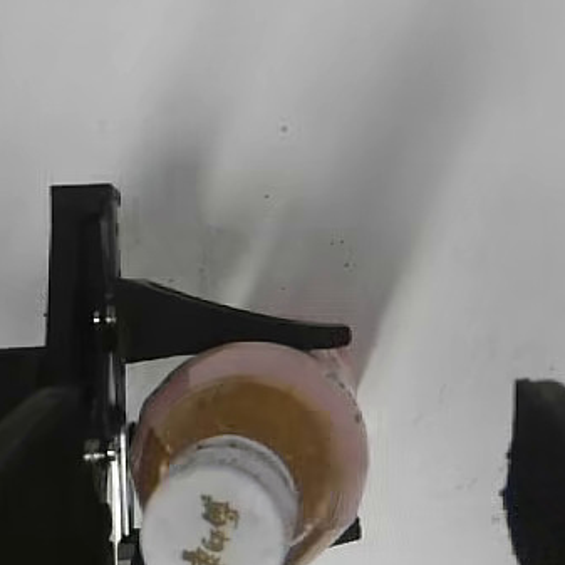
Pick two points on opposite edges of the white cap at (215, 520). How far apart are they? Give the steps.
Real span ≈ 2.8 cm
Edge pixels: (160, 484), (283, 564)
Span in the image = √((283 - 160)² + (564 - 484)²) = 147 px
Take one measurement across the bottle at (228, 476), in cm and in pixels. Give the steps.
Real span ≈ 5.9 cm
Edge pixels: (137, 488), (366, 459)
Span in the image = √((366 - 137)² + (488 - 459)²) = 231 px
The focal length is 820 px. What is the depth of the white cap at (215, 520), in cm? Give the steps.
Depth = focal length × real span / span in the image = 820 × 2.8 / 147 = 15.6 cm
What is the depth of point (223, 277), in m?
0.377
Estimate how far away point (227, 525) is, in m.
0.157
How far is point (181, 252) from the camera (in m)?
0.377
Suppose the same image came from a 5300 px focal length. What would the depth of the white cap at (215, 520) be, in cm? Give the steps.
Depth = focal length × real span / span in the image = 5300 × 2.8 / 147 = 101.0 cm
